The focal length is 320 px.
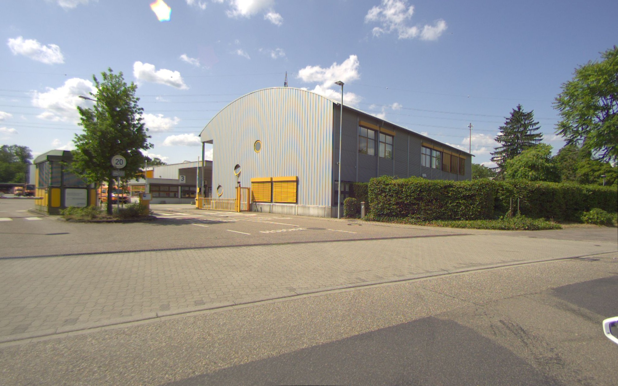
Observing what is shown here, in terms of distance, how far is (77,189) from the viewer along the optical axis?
17.6 m

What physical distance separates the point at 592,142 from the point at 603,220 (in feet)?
24.9

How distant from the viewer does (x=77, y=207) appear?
1448cm

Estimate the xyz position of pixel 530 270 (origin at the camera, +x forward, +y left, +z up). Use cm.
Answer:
(699, -483, -160)

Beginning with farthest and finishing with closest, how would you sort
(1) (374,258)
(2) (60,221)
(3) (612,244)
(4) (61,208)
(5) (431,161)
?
1. (5) (431,161)
2. (4) (61,208)
3. (2) (60,221)
4. (3) (612,244)
5. (1) (374,258)

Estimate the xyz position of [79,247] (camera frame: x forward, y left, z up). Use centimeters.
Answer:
(803, 587, -127)

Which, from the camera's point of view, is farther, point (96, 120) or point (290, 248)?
point (96, 120)

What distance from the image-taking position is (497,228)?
574 inches

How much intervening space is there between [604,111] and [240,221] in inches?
1101

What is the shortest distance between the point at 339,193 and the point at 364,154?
3858 millimetres

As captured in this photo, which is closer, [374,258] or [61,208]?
[374,258]

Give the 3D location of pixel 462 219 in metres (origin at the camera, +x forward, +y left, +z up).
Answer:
(15.84, -7.53, -1.18)

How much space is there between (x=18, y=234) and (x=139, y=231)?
3302 mm

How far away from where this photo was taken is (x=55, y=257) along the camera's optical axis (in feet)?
22.4

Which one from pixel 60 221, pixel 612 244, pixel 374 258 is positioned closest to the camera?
pixel 374 258

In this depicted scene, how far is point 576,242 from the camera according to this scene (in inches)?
447

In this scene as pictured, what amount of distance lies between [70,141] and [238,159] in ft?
43.9

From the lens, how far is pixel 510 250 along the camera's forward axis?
9.42m

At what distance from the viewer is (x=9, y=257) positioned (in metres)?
6.84

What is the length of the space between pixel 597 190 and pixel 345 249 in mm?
21753

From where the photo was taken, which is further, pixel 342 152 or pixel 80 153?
pixel 342 152

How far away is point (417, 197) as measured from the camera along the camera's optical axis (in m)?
17.6

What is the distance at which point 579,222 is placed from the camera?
17972mm
